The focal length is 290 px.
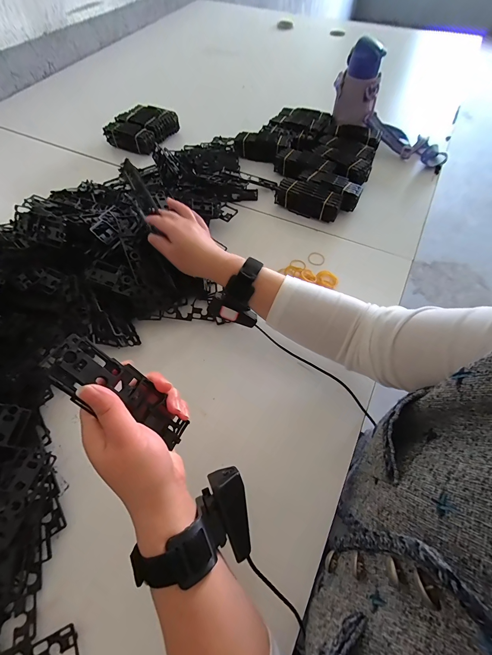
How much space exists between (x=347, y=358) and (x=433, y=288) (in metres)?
1.40

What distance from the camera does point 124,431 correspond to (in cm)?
21.3

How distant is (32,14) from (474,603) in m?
1.52

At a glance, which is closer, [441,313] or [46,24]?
[441,313]

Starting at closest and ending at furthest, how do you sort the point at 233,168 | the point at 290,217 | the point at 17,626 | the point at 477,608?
the point at 477,608 < the point at 17,626 < the point at 290,217 < the point at 233,168

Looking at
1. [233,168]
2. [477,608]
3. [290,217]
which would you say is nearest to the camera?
[477,608]

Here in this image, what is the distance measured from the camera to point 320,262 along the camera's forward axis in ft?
1.72

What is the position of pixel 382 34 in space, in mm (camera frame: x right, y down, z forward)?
(769, -1652, 1628)

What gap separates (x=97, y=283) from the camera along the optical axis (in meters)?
0.42

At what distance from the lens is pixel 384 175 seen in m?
0.69

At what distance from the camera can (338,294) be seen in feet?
1.20

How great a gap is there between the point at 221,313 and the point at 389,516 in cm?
29.2

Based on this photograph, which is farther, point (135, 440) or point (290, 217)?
point (290, 217)

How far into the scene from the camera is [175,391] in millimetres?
270

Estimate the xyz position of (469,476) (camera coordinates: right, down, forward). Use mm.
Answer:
(149, 99, 192)

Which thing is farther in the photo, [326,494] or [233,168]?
[233,168]

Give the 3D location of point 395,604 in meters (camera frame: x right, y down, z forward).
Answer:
(0.104, 0.194, 0.202)

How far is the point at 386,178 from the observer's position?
0.69m

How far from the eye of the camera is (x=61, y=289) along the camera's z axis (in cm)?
42.9

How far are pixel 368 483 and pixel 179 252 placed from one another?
0.35 m

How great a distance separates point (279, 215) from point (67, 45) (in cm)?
108.4

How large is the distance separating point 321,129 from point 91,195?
1.798 ft

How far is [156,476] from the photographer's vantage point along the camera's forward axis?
0.21 m
